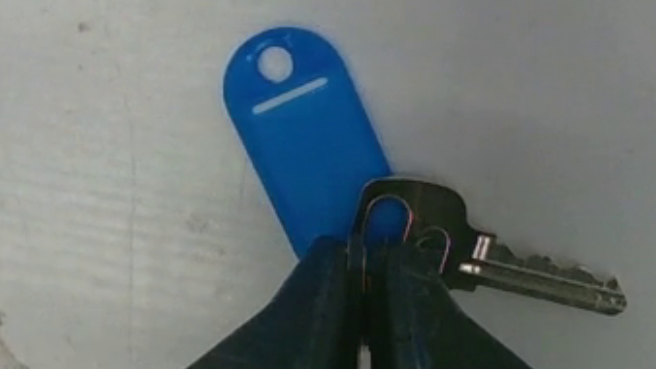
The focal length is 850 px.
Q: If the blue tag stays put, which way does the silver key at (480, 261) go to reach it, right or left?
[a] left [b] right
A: a
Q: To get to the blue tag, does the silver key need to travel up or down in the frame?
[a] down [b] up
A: b
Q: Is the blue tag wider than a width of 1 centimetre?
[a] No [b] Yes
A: b
